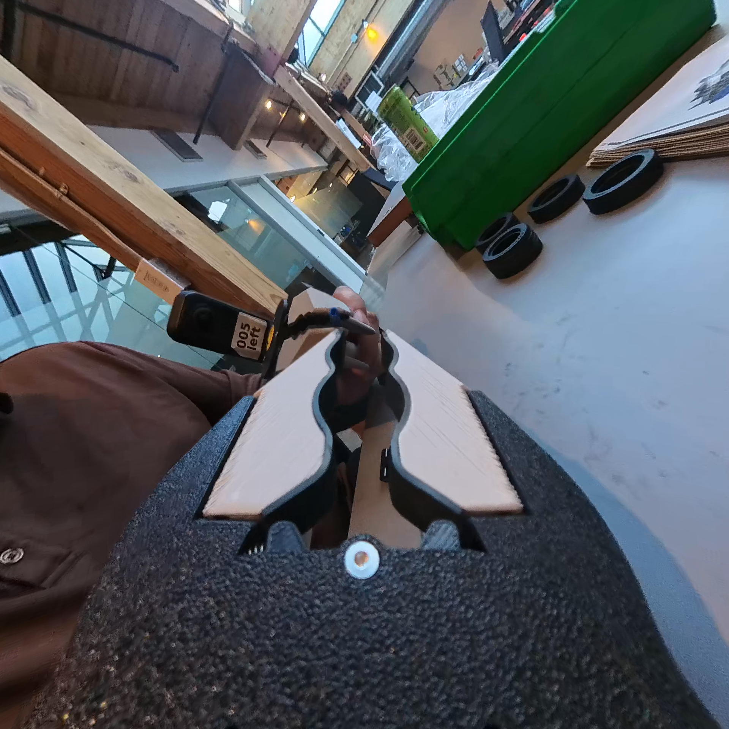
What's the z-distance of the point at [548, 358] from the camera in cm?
Around 17.6cm
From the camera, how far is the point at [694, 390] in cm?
Around 11.3cm
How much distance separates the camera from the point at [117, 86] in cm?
Around 314.8cm
